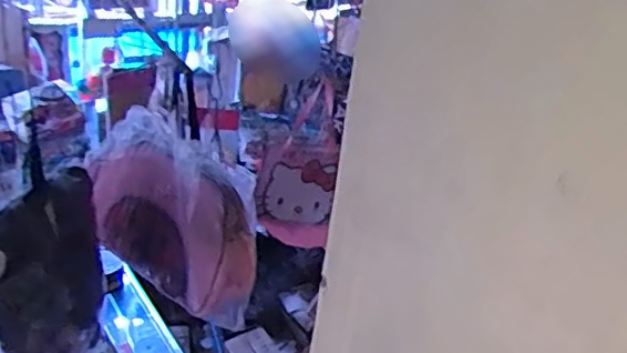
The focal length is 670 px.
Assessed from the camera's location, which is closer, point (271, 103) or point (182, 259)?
point (182, 259)

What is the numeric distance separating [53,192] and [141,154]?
0.650 ft

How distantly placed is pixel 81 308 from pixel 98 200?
0.251 m

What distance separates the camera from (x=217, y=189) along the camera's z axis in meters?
1.296

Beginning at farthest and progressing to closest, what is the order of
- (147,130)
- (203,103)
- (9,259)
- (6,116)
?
(6,116) > (203,103) > (147,130) > (9,259)

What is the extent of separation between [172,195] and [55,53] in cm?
162.5

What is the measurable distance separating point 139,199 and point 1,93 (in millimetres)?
1105

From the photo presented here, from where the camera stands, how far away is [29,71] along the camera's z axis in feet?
6.962

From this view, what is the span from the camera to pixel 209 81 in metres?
2.191

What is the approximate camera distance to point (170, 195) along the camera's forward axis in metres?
1.326

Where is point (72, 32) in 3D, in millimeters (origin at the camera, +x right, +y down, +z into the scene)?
(-906, -540, 2527)

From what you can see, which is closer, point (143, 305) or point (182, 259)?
point (182, 259)

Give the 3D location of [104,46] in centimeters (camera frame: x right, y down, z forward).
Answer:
(-71.5, -44.6, 230.0)

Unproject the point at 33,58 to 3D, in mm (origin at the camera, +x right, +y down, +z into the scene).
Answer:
(-856, -361, 2056)

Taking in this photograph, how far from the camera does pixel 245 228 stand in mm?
1320

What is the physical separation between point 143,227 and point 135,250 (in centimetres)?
5.7

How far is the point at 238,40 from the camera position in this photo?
2.489 meters

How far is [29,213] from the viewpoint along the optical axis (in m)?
1.171

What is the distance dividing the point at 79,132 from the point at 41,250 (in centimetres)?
152.4

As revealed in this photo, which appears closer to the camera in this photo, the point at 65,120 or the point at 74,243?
the point at 74,243

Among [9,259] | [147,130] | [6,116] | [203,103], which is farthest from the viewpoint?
[6,116]

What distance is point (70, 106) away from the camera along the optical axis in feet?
7.967

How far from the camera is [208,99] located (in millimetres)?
2147
